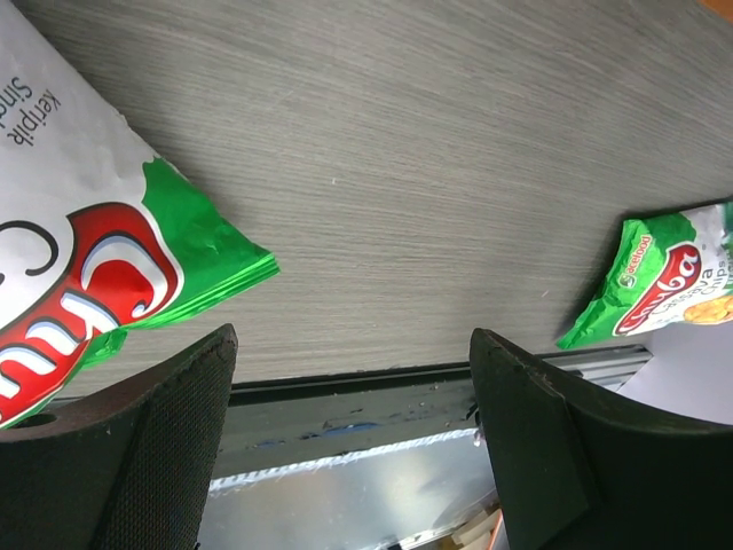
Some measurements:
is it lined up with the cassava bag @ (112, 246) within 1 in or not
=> no
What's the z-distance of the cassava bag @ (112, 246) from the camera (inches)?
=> 6.0 in
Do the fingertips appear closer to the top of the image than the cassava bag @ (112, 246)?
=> no
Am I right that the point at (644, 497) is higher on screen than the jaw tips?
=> no
